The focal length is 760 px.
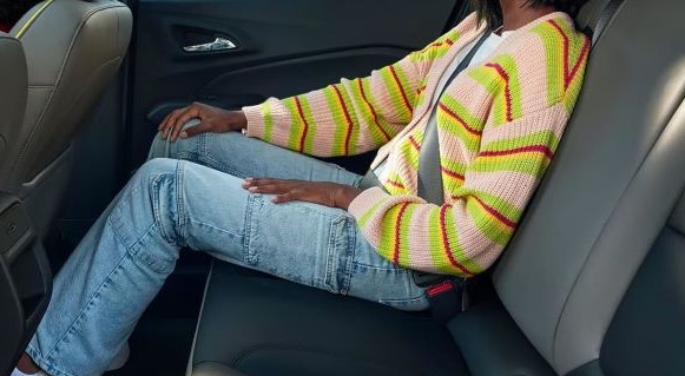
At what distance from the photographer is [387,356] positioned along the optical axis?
132 cm

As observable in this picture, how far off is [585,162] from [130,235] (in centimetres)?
84

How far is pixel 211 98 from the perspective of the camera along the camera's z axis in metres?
2.44

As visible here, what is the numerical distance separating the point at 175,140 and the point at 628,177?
45.3 inches

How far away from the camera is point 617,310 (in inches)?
43.9

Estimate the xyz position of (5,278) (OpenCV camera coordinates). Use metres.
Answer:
(-0.52, 0.14, 1.18)

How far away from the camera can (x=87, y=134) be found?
229cm

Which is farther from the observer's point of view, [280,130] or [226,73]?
[226,73]

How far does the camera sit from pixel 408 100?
6.46ft

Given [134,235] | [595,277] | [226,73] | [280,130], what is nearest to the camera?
[595,277]

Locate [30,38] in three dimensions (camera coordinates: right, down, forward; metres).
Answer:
(-0.63, -0.30, 1.50)

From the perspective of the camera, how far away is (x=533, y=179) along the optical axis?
1.32 meters

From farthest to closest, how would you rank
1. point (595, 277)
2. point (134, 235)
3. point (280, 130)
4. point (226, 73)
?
point (226, 73)
point (280, 130)
point (134, 235)
point (595, 277)

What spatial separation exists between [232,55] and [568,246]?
154 cm

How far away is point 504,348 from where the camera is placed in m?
1.35

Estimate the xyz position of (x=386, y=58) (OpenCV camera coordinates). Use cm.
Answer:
(14, -43, 247)

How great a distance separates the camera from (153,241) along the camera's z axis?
1.45 meters

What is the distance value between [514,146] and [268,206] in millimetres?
486

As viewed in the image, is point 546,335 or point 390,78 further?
point 390,78

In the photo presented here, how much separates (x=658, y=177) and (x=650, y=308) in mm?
182

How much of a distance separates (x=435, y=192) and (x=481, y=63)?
277mm

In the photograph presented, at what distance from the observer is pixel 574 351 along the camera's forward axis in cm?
115

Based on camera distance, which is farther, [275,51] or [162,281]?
[275,51]
